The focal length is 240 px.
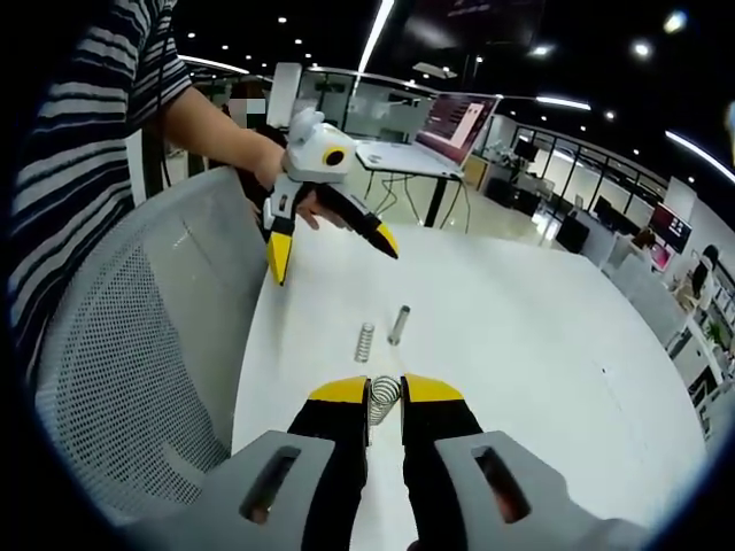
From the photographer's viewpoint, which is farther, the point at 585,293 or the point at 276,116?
the point at 276,116

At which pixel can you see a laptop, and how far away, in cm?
(459, 121), 57.0 cm

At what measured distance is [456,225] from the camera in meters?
2.89

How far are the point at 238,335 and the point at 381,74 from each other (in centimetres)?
576.0

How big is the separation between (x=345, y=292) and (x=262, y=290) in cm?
12.4

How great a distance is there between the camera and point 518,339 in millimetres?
340

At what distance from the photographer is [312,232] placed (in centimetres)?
49.2

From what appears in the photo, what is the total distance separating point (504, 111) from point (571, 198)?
257.6 centimetres

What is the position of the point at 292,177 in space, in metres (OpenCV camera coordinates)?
(-0.094, -0.107, 0.246)

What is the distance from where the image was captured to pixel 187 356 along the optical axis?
7.28 inches

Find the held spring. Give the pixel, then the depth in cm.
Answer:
(385, 394), 11.5 cm

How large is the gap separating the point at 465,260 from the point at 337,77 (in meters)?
5.53

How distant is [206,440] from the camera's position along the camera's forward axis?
15.0cm

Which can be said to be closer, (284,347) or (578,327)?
(284,347)

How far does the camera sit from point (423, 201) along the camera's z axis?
3.10m

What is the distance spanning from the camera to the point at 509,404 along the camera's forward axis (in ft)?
0.79

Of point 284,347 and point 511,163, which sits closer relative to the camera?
point 284,347

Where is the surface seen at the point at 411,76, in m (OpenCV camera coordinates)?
(0.759, -4.304, 4.020)

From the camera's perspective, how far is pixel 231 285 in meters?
0.29
